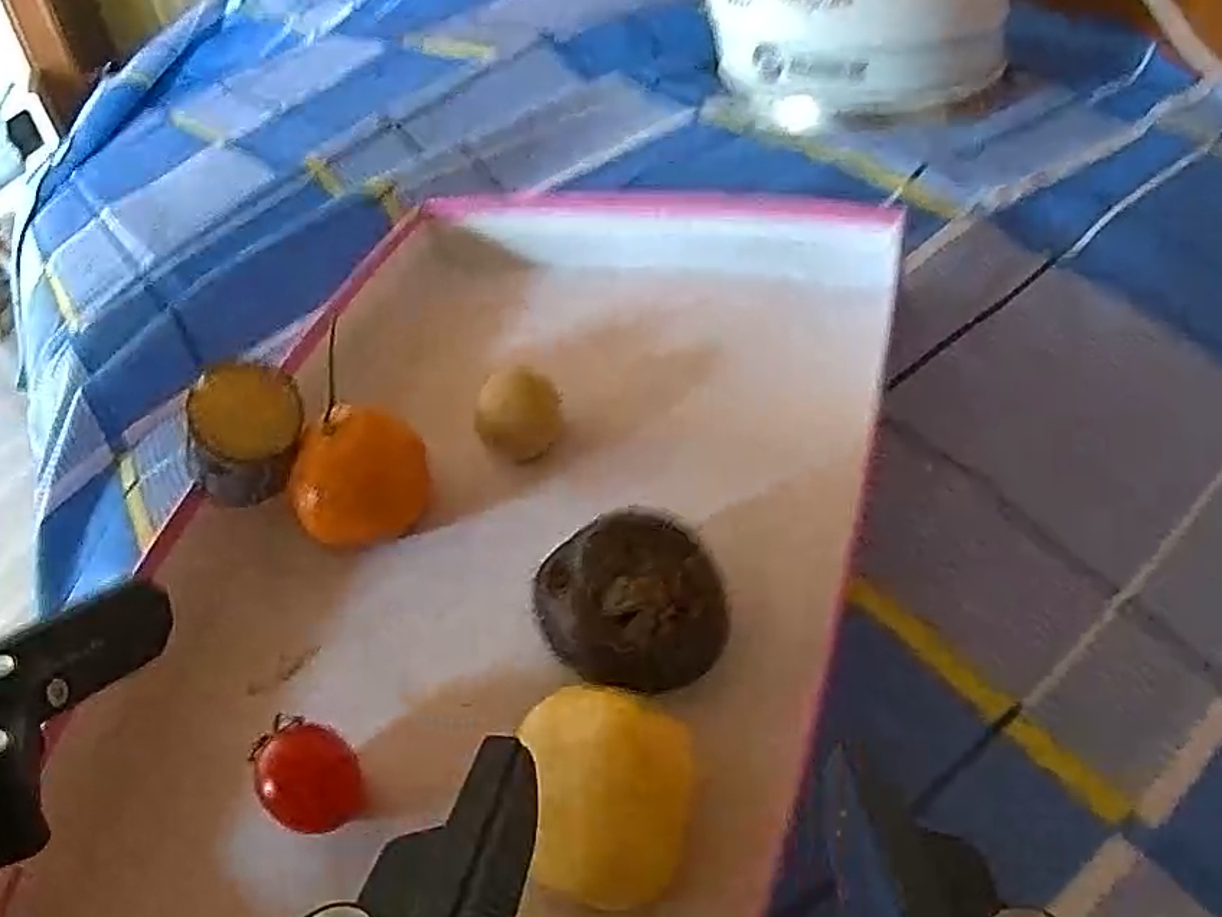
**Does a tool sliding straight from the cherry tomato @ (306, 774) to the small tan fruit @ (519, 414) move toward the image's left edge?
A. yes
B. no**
B

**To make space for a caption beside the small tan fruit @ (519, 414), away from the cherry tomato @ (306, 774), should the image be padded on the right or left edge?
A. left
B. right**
B

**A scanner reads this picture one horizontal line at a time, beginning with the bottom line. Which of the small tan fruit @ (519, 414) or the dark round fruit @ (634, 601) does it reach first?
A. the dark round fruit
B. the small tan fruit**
A

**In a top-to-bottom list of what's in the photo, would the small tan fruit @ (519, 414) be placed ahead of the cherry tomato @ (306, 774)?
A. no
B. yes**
B

